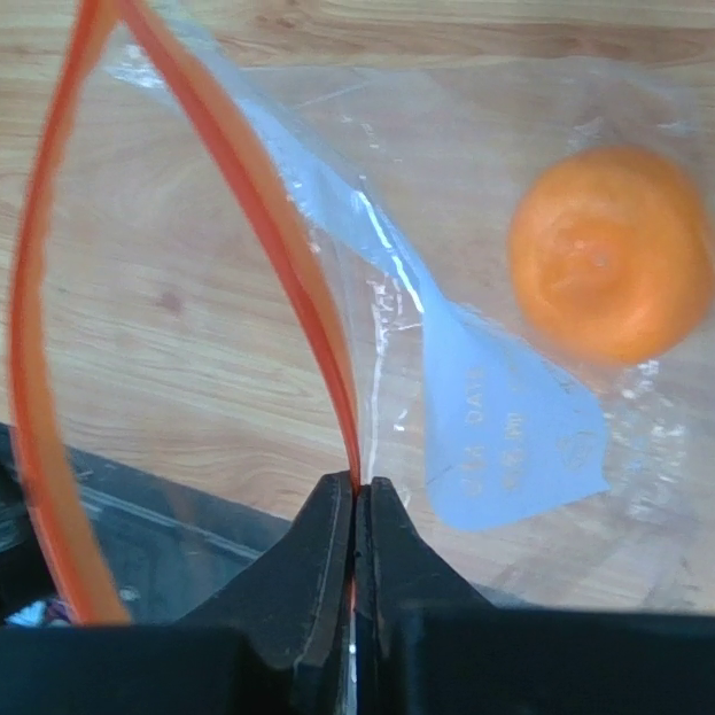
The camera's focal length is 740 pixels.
- Ignore everything else; how wide is the bright round orange located at (614, 242), in metres?
- 0.075 m
- Which sits in front relative to the camera, the bag located at (145, 336) or the bright round orange located at (614, 242)?
- the bright round orange
